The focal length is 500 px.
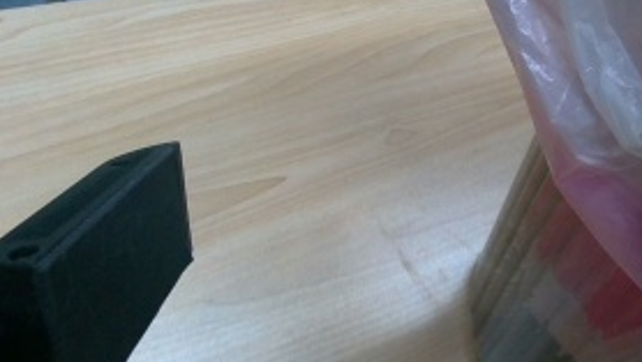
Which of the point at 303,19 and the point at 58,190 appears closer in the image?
the point at 58,190

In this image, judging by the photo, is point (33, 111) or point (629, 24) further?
point (33, 111)

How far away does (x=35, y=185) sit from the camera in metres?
0.256

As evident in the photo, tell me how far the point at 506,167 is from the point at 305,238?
0.411 feet

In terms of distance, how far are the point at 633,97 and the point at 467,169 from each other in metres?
0.198

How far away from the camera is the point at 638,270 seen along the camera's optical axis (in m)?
0.093

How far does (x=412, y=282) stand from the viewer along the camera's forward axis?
0.234 meters

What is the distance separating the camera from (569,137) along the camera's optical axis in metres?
0.094

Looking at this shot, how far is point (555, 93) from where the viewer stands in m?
0.096

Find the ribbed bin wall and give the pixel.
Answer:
[529, 314]

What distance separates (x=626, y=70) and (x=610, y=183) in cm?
2.2

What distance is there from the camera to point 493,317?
20.3 centimetres

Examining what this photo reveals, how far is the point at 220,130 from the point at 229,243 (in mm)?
73

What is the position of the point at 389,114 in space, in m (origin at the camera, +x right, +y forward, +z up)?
(0.042, 0.303, 0.041)

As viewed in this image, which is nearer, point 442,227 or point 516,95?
point 442,227

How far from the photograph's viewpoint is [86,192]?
0.078m

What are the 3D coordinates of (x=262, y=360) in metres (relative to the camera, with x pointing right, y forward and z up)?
(-0.023, 0.210, -0.073)

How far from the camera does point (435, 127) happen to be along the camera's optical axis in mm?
298
